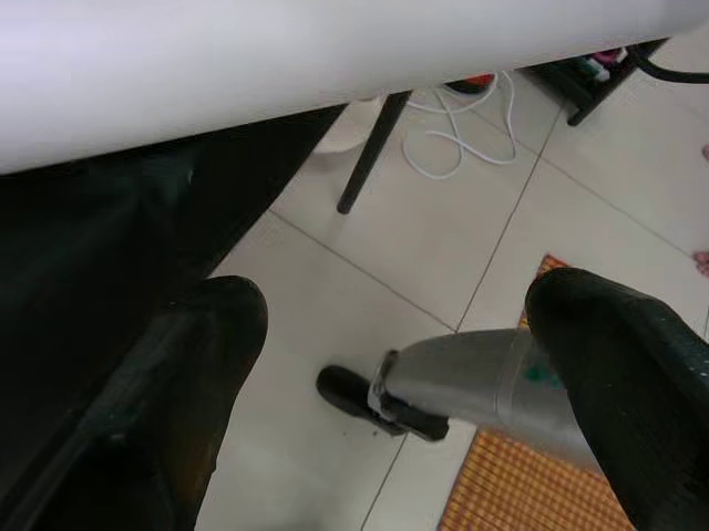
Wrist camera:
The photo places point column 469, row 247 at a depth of 0.91 m.
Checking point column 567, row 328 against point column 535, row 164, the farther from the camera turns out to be point column 535, row 164.
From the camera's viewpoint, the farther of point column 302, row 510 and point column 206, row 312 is point column 302, row 510.
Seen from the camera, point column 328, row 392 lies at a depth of 0.72 m.
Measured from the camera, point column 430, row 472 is 0.74 m away.
